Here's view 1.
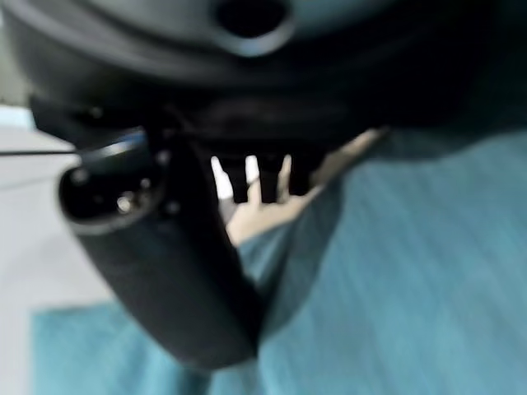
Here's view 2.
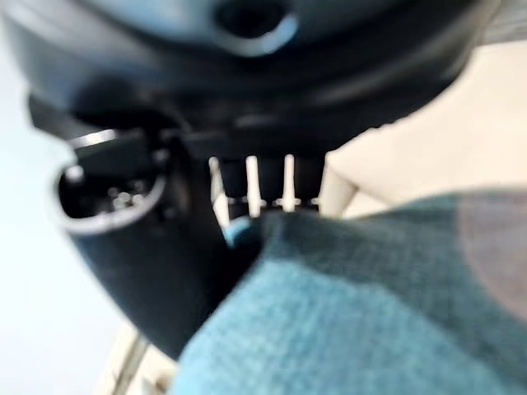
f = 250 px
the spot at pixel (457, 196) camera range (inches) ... 4
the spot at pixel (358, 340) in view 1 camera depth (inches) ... 2
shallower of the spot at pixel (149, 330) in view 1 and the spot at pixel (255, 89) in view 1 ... spot at pixel (255, 89) in view 1
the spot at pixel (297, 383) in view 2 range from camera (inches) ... 2
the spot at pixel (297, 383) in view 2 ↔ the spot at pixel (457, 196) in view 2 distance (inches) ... 4
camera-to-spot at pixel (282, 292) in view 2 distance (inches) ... 3
